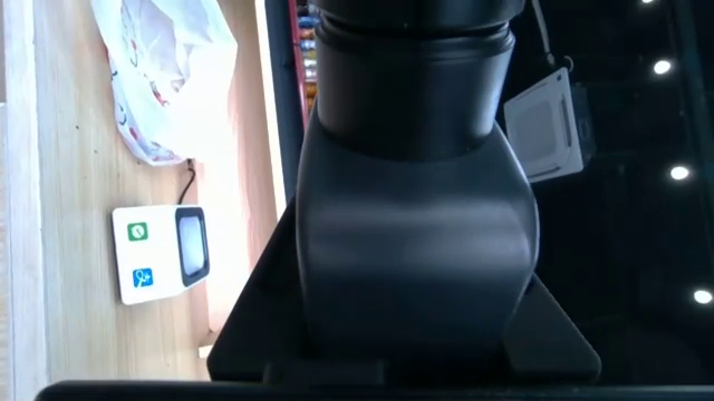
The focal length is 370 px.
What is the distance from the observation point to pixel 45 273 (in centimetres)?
25.9

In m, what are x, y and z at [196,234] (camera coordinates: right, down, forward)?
(-0.195, 0.042, 0.446)

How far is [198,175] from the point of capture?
758 millimetres

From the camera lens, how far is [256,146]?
2.582ft

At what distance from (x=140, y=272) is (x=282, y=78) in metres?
0.496

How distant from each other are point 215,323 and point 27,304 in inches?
20.17

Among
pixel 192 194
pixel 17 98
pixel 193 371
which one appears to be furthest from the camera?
pixel 192 194

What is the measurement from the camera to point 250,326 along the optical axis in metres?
0.073

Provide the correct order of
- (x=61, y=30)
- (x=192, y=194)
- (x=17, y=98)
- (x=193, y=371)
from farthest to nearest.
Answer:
(x=192, y=194) > (x=193, y=371) > (x=61, y=30) > (x=17, y=98)

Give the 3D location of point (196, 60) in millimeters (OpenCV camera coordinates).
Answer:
(-269, -234, 615)

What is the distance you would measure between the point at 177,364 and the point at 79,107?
0.361 meters

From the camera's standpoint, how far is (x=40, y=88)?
0.279 m

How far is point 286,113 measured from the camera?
734 millimetres

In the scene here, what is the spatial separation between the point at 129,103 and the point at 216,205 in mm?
392

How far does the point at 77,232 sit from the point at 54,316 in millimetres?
73

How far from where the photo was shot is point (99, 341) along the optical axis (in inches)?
12.48

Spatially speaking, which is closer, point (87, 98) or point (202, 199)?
point (87, 98)

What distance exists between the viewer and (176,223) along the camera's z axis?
1.254ft

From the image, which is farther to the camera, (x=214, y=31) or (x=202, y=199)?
(x=202, y=199)

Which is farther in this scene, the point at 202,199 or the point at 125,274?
the point at 202,199

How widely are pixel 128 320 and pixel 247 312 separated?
0.383 metres

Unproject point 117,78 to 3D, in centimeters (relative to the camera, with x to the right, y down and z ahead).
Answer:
(-23.7, -12.0, 36.2)

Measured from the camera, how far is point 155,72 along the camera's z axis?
1.834 ft
